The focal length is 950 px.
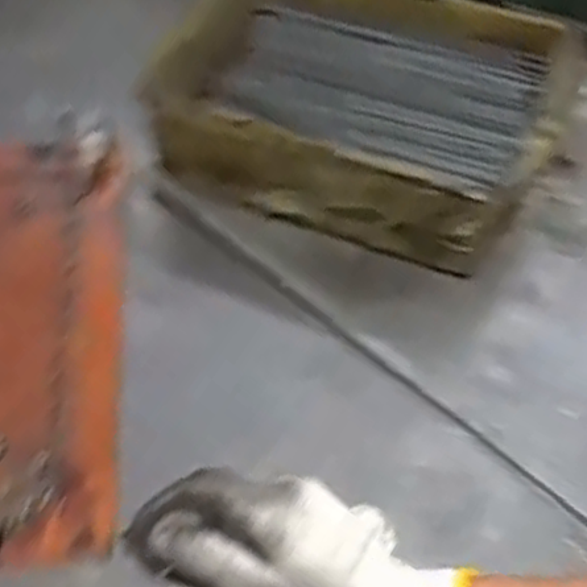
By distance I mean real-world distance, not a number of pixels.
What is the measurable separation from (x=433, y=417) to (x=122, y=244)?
0.221 metres

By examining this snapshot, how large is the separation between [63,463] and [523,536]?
0.806 ft

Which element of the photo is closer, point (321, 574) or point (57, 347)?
point (321, 574)

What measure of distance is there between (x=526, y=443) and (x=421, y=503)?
0.068 metres

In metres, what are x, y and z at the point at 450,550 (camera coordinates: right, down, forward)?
(0.082, 0.133, 0.484)

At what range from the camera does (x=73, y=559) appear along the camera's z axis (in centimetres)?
46.4

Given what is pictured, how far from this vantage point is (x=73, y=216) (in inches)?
23.59

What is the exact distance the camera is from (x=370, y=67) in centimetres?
64.2

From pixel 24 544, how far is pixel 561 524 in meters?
0.277

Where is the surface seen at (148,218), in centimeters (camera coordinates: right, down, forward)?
(-9.3, -4.8, 61.1)

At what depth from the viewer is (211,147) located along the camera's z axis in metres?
0.596

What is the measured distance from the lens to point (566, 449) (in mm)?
517

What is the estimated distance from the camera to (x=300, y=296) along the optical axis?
1.884 feet

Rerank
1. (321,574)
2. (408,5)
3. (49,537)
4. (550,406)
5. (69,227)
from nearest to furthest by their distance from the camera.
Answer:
(321,574)
(49,537)
(550,406)
(69,227)
(408,5)

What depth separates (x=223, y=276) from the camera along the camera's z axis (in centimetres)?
58.9

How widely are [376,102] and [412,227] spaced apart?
0.101 meters

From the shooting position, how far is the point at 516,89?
62.6 cm

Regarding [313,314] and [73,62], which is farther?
[73,62]

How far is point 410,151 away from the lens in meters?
0.608

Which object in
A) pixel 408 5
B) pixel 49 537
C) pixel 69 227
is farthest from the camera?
pixel 408 5

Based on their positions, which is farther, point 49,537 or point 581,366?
point 581,366

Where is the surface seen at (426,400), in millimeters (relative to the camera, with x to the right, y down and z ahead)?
(75, 60, 533)

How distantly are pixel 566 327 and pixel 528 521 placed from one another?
13.2cm
